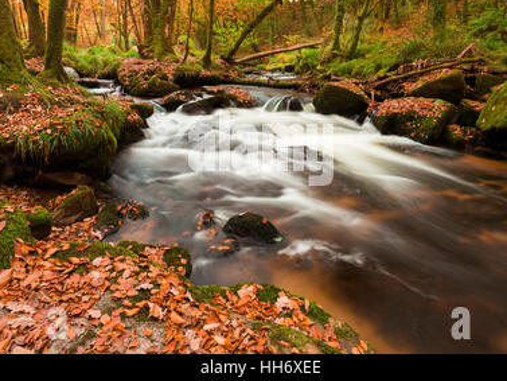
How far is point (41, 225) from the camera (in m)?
3.01
